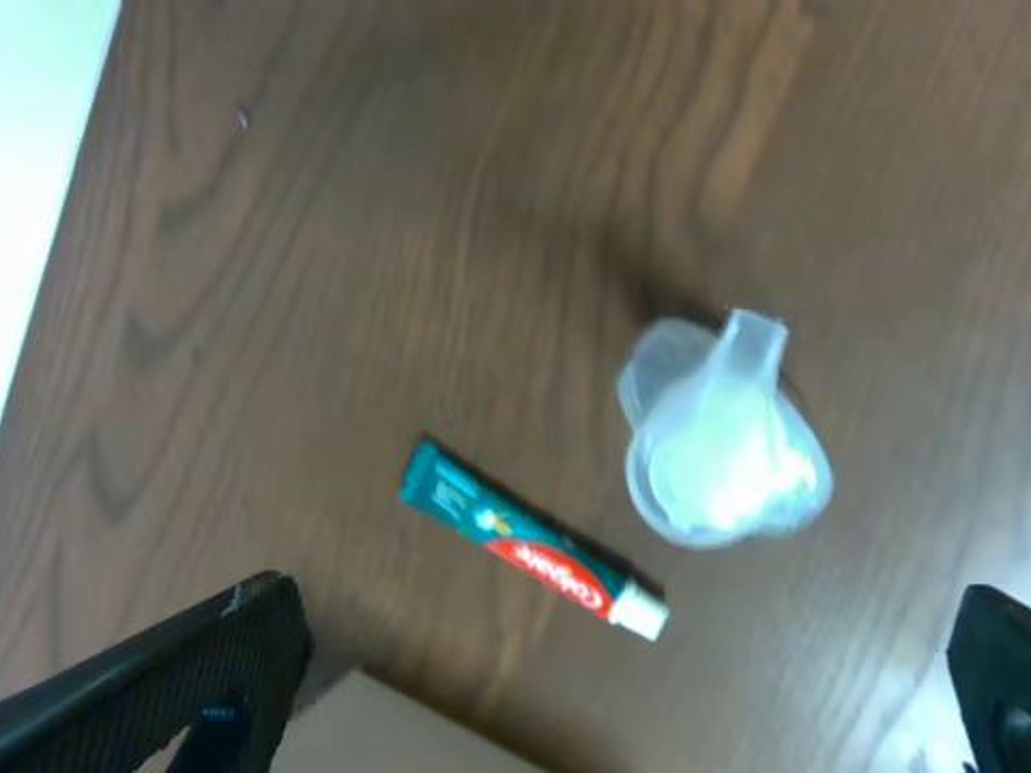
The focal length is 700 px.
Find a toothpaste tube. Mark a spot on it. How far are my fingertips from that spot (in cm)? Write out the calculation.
Where the fingertips would meet: pixel (617, 639), depth ≈ 9.5 cm
Toothpaste tube: pixel (533, 544), depth ≈ 32.8 cm
Ahead = object depth - fingertip depth = 32.8 - 9.5 = 23.3 cm
Right of the fingertips ≈ -4.0 cm
Down from the fingertips ≈ 4.1 cm
Distance = √(ahead² + right² + down²) = √(23.3² + (-4.0)² + 4.1²) = 24.0 cm
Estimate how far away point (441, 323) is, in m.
0.35
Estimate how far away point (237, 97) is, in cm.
36.3
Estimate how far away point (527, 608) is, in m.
0.35
